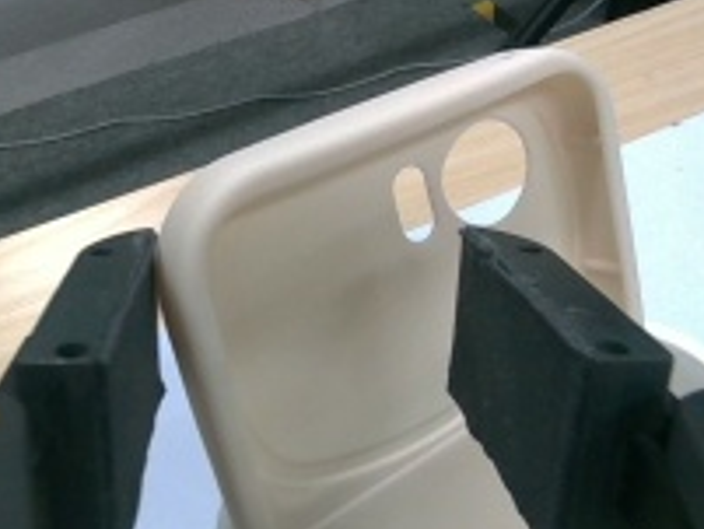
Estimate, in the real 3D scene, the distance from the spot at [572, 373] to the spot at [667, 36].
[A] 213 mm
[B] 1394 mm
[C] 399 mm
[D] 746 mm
C
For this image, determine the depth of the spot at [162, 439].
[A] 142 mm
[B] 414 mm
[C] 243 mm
C
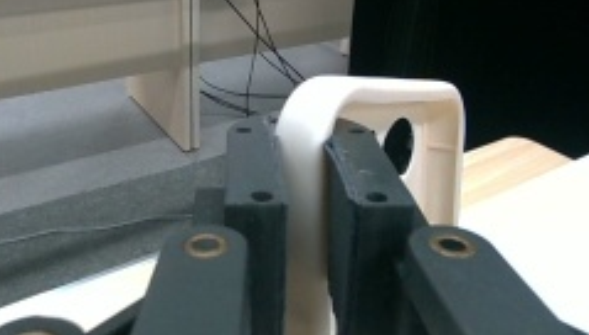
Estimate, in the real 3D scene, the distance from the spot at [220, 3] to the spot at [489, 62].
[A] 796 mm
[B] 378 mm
A
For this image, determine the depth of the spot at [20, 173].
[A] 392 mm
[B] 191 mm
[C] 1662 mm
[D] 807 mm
C
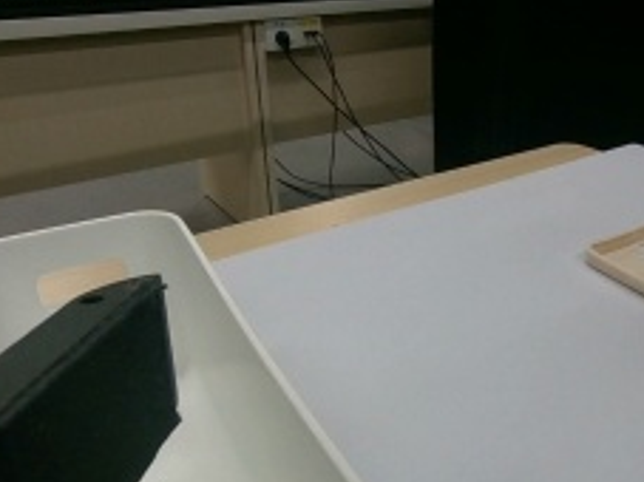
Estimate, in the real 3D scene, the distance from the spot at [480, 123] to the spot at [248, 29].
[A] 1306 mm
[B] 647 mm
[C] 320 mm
B
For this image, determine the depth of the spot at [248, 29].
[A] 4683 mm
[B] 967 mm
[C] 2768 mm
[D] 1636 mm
D
